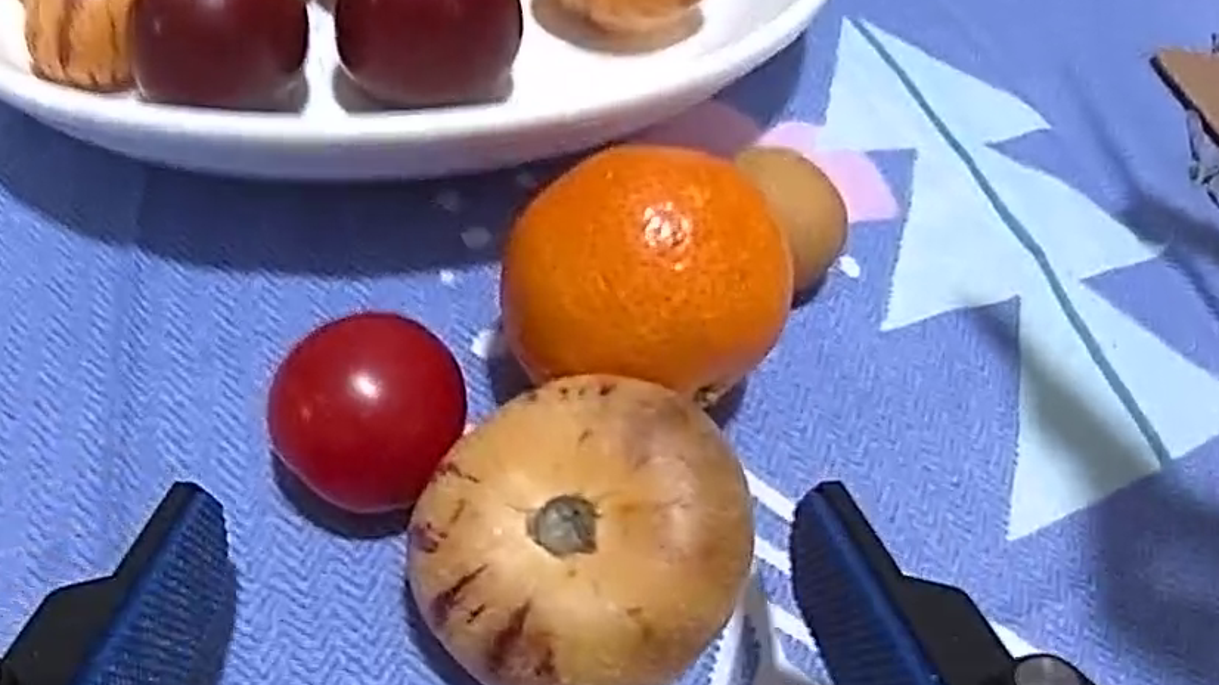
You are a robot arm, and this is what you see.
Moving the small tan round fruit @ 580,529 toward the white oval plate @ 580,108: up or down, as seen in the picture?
Up.
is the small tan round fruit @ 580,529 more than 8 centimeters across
No.
